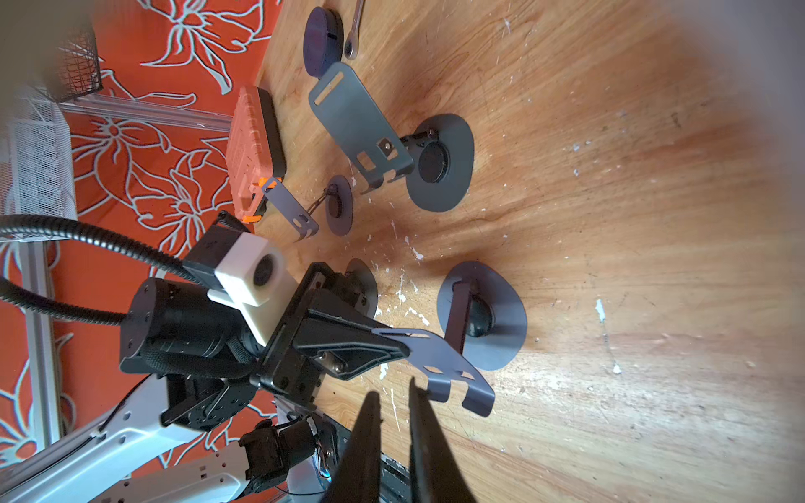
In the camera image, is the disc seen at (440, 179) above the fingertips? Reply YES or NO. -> YES
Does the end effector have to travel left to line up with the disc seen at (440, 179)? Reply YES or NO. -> NO
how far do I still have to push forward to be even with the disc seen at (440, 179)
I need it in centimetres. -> 19.7
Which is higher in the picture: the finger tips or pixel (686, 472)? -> the finger tips
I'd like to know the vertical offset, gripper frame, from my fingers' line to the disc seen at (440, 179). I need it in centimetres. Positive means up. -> +2.3
